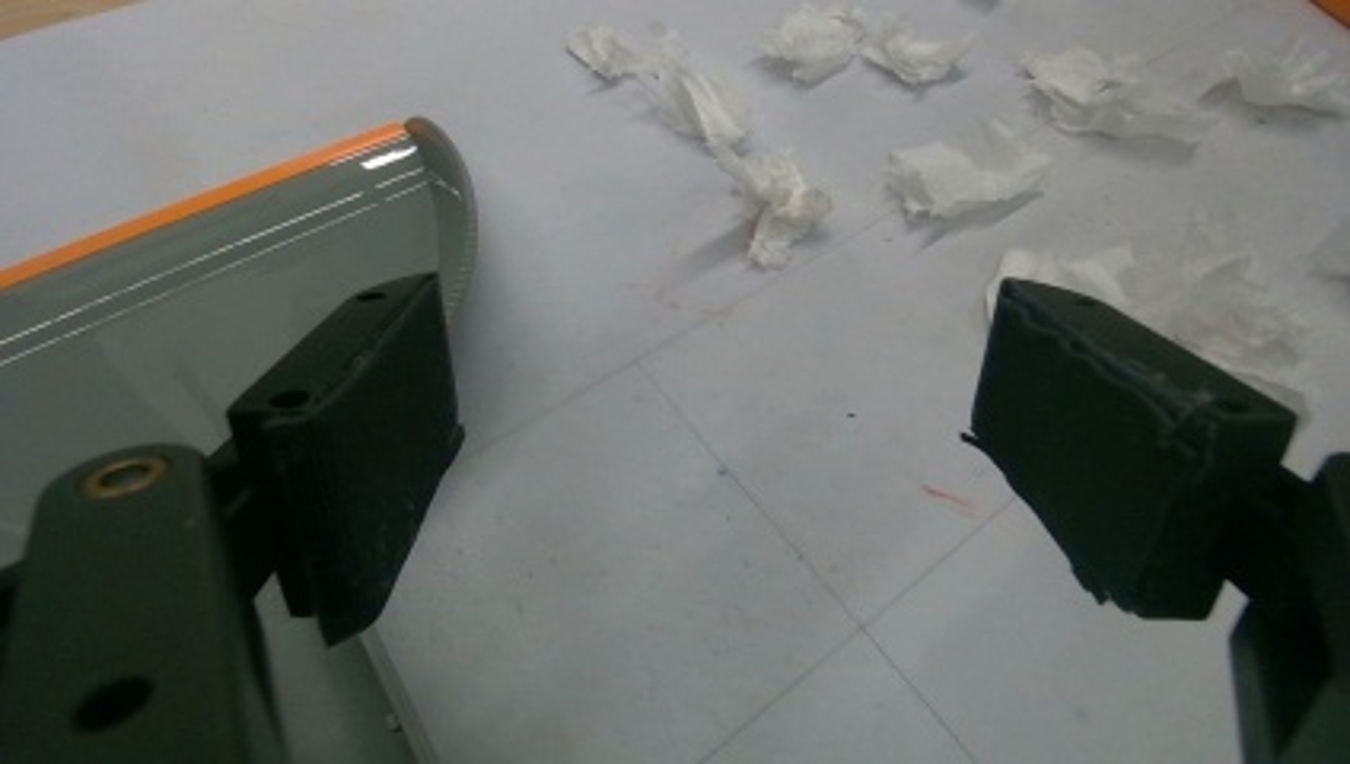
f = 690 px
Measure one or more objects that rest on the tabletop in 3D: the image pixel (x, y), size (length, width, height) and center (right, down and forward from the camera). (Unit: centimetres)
1. crumpled white tissue: [788, 208], [3.6, 2.9, 1.8], [3.3, -6.0, 22.5] cm

